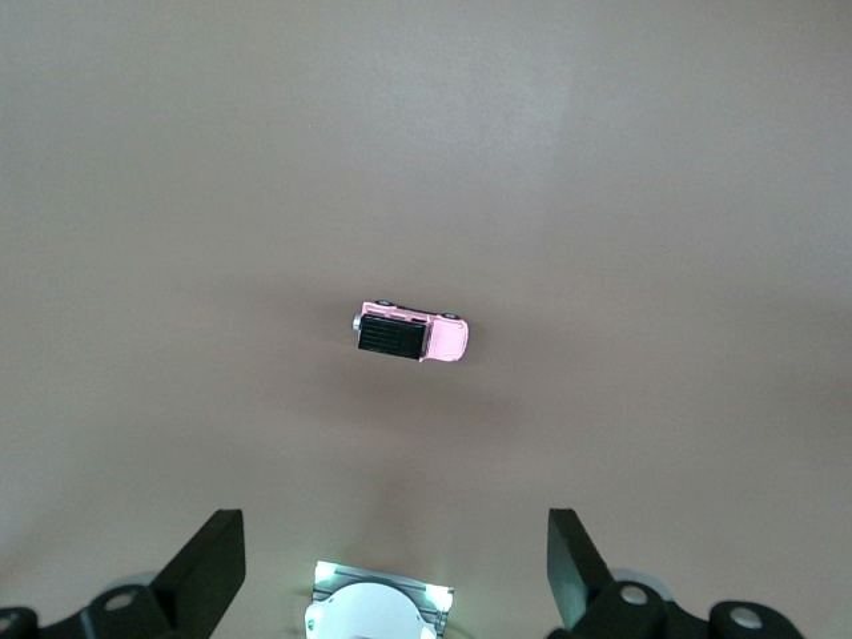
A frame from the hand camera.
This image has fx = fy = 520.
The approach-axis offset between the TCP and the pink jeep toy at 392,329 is 41.1 centimetres.
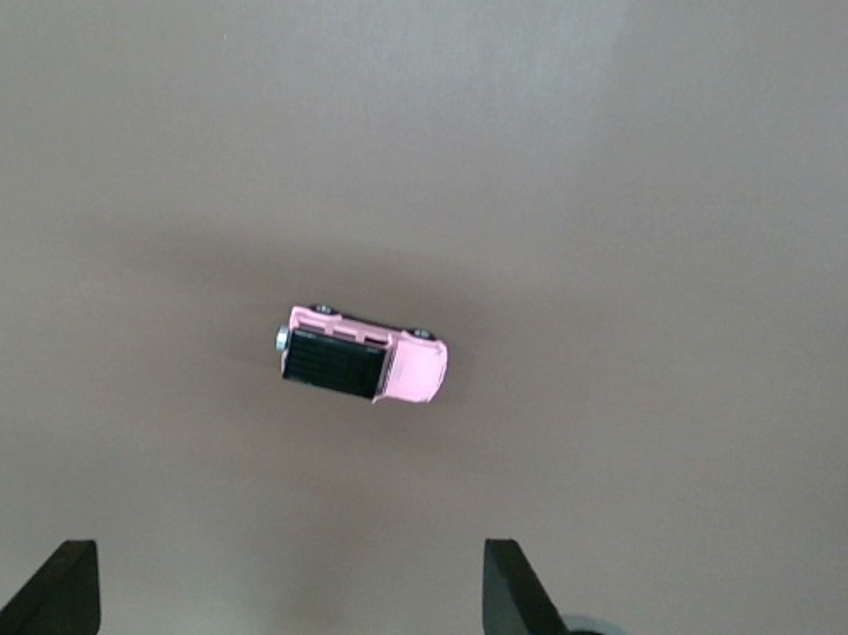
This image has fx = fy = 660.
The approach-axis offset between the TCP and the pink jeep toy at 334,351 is 31.6 centimetres.
